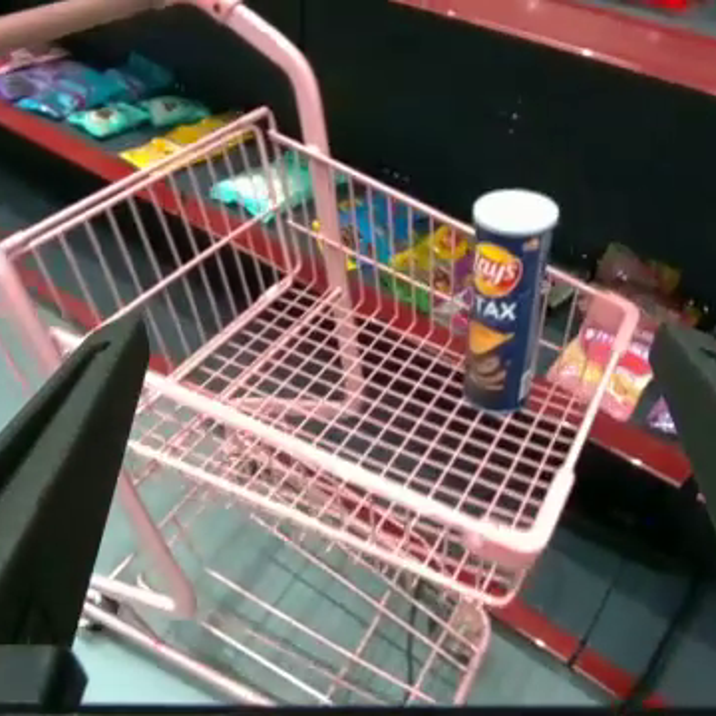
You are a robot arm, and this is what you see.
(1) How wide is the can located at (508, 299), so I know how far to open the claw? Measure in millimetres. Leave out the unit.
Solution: 57
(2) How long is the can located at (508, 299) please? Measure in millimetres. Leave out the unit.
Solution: 212
